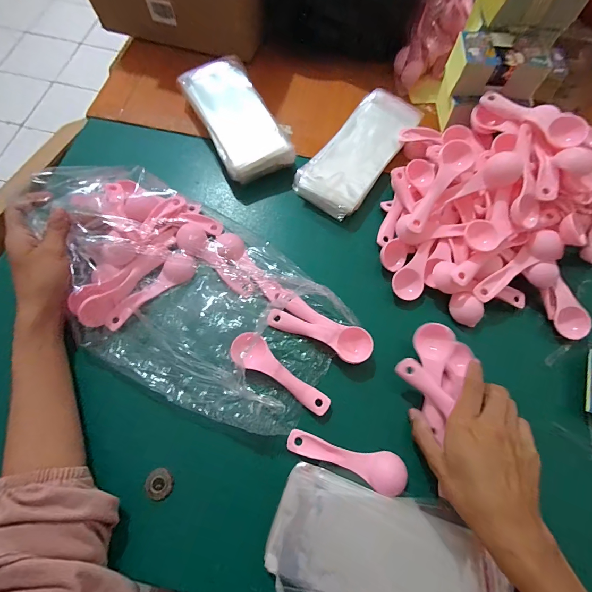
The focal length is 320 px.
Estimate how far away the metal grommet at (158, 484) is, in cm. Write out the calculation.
Edge pixels: (158, 467), (158, 501)
Actual span across the view: about 3.0 cm
Apparent span = 501 - 467 = 34 px
Depth = focal length * actual span / apparent span = 320 * 3.0 / 34 = 28.2 cm
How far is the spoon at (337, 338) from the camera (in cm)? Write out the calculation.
Edge pixels: (267, 317), (372, 352)
Actual span across the view: about 11.7 cm
Apparent span = sqrt((372 - 267)^2 + (352 - 317)^2) = 111 px
Depth = focal length * actual span / apparent span = 320 * 11.7 / 111 = 33.7 cm
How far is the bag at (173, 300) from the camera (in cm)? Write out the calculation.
Edge pixels: (29, 190), (330, 367)
Actual span across the view: about 36.8 cm
Apparent span = sqrt((330 - 29)^2 + (367 - 190)^2) = 349 px
Depth = focal length * actual span / apparent span = 320 * 36.8 / 349 = 33.7 cm
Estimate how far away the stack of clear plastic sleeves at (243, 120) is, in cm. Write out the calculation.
Edge pixels: (205, 63), (267, 174)
Actual span across the view: about 17.1 cm
Apparent span = sqrt((267 - 205)^2 + (174 - 63)^2) = 127 px
Depth = focal length * actual span / apparent span = 320 * 17.1 / 127 = 43.1 cm
